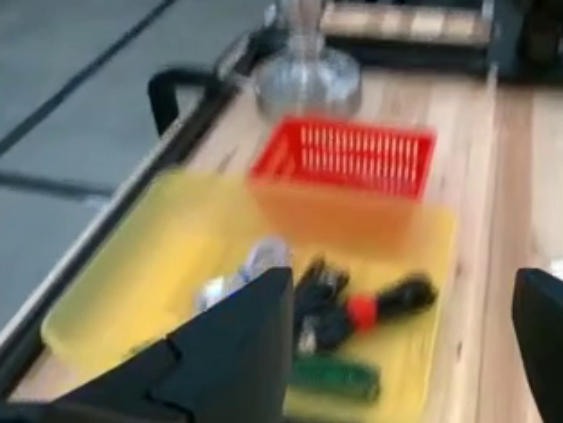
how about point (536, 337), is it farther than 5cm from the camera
Yes
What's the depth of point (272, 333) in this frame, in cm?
About 8.8cm
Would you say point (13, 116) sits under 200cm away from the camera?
No
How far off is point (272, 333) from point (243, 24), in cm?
About 311.2cm
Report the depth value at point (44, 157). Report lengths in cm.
About 226.6cm
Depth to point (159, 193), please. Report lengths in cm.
About 50.9cm
